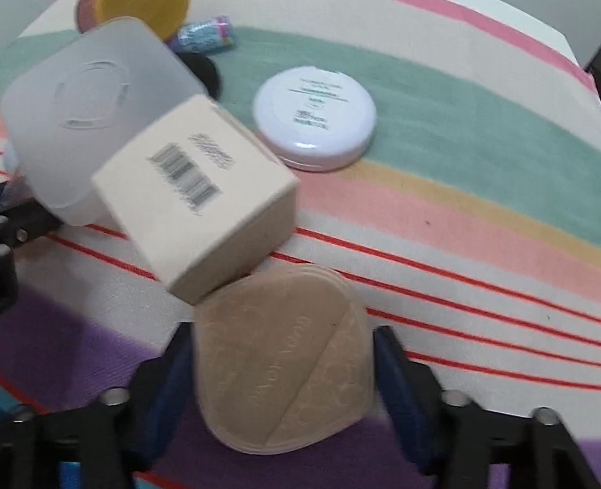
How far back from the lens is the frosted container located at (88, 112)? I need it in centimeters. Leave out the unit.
11.1
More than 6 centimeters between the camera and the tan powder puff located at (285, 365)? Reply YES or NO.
YES
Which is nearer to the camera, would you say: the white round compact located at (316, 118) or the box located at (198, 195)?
box
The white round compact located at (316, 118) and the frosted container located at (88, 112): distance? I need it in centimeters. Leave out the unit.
9.8
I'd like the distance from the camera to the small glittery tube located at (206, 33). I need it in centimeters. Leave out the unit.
16.1
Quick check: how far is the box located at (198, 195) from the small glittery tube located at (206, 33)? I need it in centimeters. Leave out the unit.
12.8
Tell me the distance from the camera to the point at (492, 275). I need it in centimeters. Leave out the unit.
13.5
